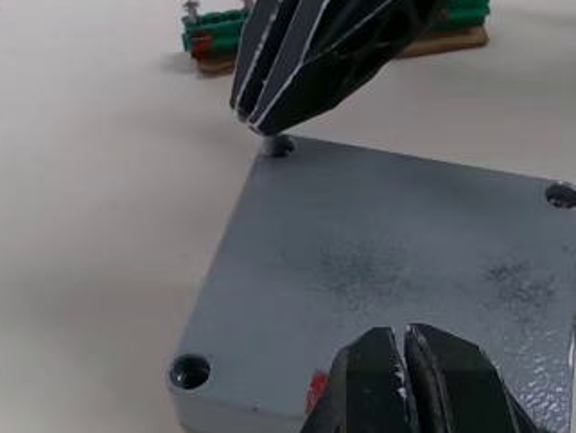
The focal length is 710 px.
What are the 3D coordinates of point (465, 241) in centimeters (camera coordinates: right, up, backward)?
(3.5, -0.5, -13.6)

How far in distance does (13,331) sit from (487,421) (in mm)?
153

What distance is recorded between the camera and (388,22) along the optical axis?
0.147 meters

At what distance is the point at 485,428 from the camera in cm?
6.5

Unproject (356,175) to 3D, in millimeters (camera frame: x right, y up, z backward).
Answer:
(14, 8, -148)

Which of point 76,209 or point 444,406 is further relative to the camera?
point 76,209

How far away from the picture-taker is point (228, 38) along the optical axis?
25.1 centimetres

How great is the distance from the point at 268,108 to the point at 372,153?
0.94 inches

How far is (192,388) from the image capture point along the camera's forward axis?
122mm

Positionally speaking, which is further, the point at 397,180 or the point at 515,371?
the point at 397,180

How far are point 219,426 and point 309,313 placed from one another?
2.6cm

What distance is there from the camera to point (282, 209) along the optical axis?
0.144 metres

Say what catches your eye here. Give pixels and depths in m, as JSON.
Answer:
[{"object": "small screw", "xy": [280, 142], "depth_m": 0.151}, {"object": "lid", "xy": [404, 270], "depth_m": 0.132}]

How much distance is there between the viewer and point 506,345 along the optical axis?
12.0 centimetres

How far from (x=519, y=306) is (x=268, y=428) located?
0.166 feet

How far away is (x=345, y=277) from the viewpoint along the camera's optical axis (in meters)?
0.132

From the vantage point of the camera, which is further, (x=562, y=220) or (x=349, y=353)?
(x=562, y=220)

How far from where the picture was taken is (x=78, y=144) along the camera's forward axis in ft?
0.777
